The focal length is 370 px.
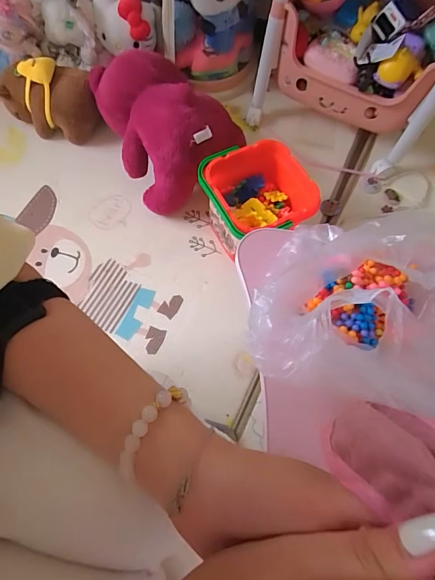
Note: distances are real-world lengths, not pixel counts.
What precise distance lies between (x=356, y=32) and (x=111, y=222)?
24.83 inches

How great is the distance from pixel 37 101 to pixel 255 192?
544 millimetres

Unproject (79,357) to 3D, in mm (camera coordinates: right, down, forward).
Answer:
(-84, 40, 219)

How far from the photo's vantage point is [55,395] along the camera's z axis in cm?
21.8

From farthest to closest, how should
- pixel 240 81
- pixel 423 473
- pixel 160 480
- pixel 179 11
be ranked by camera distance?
pixel 240 81, pixel 179 11, pixel 160 480, pixel 423 473

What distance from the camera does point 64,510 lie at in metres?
0.22

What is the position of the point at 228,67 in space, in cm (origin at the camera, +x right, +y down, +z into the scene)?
(2.3, -54.5, 90.2)

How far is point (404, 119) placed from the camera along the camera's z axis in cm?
78.8

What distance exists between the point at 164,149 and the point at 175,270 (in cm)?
23.8

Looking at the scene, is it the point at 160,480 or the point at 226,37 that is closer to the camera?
the point at 160,480

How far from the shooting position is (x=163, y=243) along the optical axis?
2.585 feet

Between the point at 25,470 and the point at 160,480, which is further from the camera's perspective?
the point at 25,470

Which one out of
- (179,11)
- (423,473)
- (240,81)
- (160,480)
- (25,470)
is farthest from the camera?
(240,81)

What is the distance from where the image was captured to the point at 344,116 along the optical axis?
2.763ft

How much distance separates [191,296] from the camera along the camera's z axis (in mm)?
744

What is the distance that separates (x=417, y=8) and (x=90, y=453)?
3.137ft

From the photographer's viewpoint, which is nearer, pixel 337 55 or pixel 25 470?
pixel 25 470

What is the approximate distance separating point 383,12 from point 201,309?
65.2cm

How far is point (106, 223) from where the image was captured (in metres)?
0.80

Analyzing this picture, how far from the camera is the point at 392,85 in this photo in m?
0.73

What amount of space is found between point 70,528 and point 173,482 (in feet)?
0.30

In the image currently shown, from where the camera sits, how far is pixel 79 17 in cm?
81.4

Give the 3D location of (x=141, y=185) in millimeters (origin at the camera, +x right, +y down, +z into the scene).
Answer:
(-172, -232, 809)
